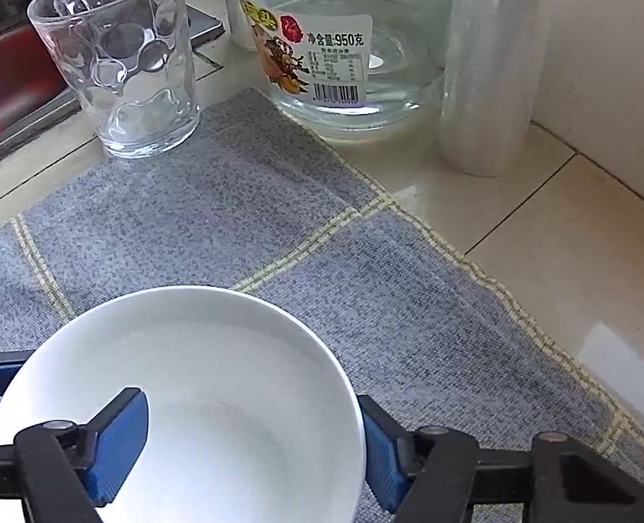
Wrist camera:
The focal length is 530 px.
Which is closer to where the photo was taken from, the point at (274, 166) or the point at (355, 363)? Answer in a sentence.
The closer one is the point at (355, 363).

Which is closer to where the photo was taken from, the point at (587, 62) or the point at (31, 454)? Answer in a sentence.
The closer one is the point at (31, 454).

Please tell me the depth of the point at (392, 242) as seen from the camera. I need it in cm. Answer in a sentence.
The point at (392, 242) sits about 23.7 centimeters away.

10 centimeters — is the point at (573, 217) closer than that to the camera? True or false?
false

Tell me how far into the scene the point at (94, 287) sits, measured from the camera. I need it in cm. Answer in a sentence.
I'd estimate 23.0 centimeters.

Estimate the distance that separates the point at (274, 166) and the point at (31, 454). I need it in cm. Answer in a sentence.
That's roughly 21.5 centimeters.

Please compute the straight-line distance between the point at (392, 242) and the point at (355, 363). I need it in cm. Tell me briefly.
Around 5.9 centimeters.

